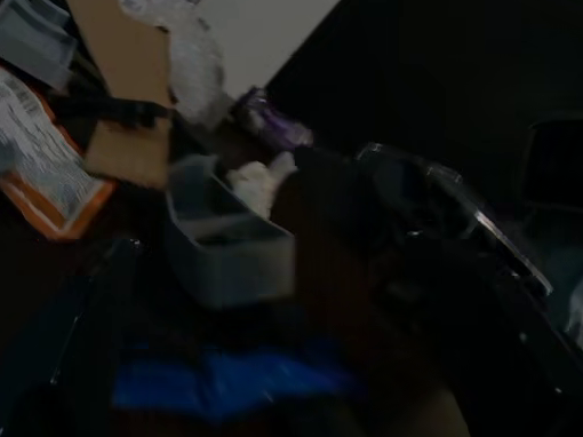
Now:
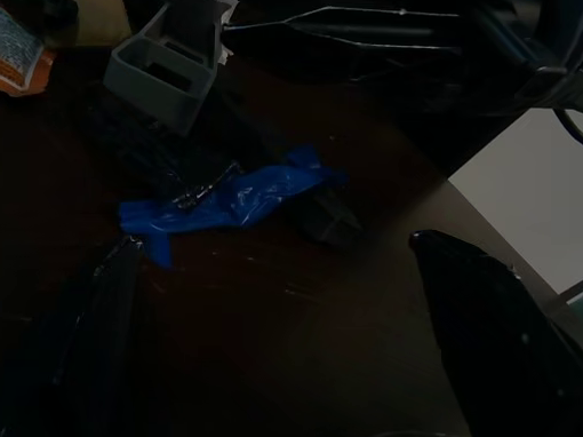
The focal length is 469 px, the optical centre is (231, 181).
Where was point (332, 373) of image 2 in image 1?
out of view
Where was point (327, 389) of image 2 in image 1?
out of view
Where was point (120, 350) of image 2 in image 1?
on the gripper
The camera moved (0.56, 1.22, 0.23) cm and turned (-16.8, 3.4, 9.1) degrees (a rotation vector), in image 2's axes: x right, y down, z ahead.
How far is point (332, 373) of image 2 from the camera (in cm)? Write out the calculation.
Same point in image 1: out of view, so can't triangulate
Depth ~ 19.3 cm
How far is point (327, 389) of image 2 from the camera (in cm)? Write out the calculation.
Same point in image 1: out of view, so can't triangulate
Depth ~ 18.5 cm
